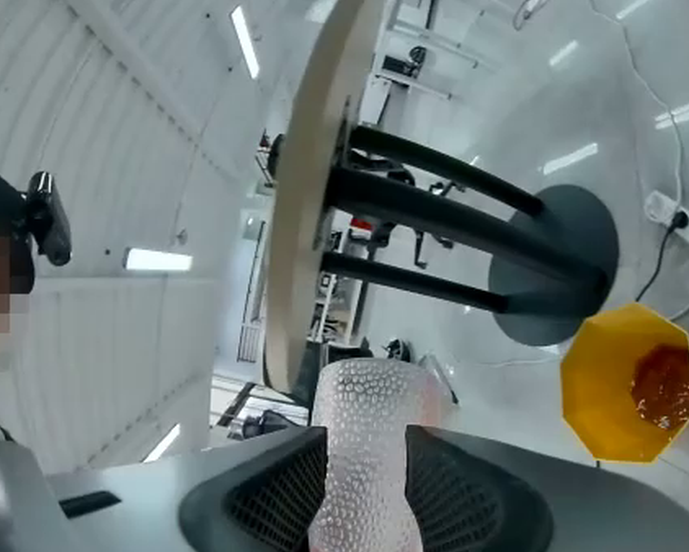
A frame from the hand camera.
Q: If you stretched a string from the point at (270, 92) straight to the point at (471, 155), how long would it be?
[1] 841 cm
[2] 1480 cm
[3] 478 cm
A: 3
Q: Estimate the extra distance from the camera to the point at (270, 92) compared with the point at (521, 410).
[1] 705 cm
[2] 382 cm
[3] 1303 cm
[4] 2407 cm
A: 2
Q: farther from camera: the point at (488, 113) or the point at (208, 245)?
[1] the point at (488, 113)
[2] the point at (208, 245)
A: 2
